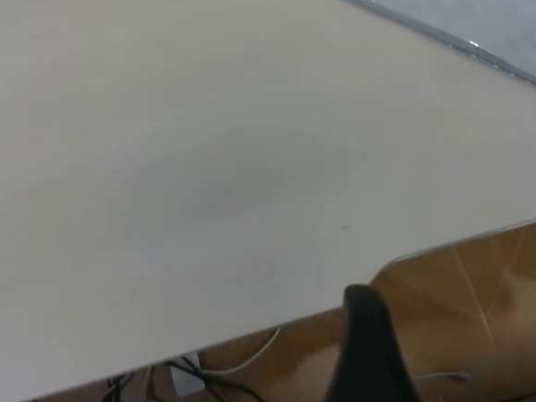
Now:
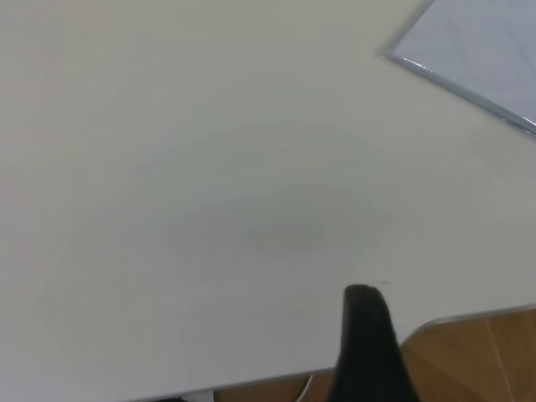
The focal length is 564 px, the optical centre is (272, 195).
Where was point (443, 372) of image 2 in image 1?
[411, 288]
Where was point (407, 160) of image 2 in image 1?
[357, 99]
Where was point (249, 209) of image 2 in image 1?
[201, 169]
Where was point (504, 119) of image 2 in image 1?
[450, 45]
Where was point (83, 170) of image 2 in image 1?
[20, 147]
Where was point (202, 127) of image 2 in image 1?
[141, 87]
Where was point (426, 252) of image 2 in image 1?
[384, 192]
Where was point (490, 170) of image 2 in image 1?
[440, 100]
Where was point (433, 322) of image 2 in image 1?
[396, 260]
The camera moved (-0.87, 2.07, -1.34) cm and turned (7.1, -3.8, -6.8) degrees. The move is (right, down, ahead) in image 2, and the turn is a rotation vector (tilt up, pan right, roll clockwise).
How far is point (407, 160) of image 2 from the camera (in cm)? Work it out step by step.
Match in image 1: (357, 99)
Lens distortion: small
With the camera's turn undone = (357, 99) rotated by (-7.1, 3.8, 6.8) degrees = (401, 182)
Disparity in y = 182 - 160 = 22 px
Pixels from centre = 182 - 195 = -13 px
Depth = (focal length × move down - pixels from centre × move ahead) / disparity = (564 × 2.07 - (-13) × (-1.34)) / 22 = (1167.48 - 17.42) / 22 = 1150.06 / 22 = 52.3 cm
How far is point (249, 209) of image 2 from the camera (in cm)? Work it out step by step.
Match in image 1: (201, 169)
Lens distortion: small
With the camera's turn undone = (201, 169) rotated by (-7.1, 3.8, 6.8) degrees = (238, 233)
Disparity in y = 233 - 209 = 24 px
Pixels from centre = 233 - 195 = 38 px
Depth = (focal length × move down - pixels from centre × move ahead) / disparity = (564 × 2.07 - 38 × (-1.34)) / 24 = (1167.48 - (-50.92)) / 24 = 1218.4 / 24 = 50.8 cm
